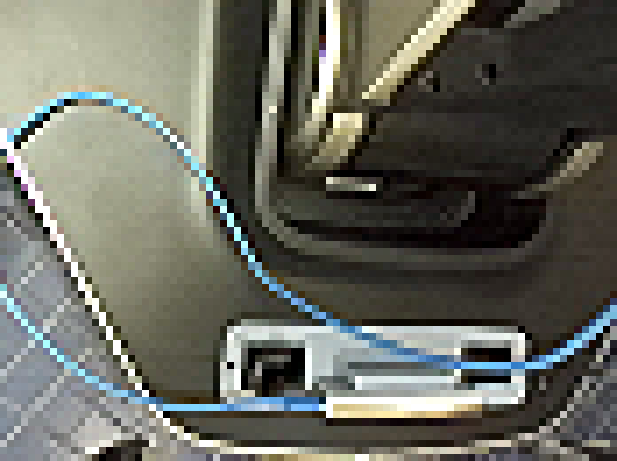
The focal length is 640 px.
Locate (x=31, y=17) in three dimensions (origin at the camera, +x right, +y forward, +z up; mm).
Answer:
(-161, 353, 124)

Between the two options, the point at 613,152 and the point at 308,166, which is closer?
the point at 308,166

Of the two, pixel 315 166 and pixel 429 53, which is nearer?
pixel 429 53

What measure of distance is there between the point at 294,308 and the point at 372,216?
0.359 feet

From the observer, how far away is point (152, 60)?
0.379 m

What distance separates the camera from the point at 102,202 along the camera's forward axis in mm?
371

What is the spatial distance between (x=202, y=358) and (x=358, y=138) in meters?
0.167

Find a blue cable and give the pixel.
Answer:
[81,95]

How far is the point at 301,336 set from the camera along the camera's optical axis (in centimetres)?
41.5

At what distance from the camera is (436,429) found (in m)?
0.444

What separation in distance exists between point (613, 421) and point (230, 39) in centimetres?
91.8

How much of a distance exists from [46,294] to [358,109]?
0.493 metres

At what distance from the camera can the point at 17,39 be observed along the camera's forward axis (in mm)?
351

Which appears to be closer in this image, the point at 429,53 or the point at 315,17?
the point at 429,53

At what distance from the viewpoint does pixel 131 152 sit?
14.81 inches

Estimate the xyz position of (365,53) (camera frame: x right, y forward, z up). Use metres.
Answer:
(0.027, 0.312, 0.086)

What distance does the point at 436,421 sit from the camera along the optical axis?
44.4 centimetres

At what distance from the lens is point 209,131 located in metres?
0.393
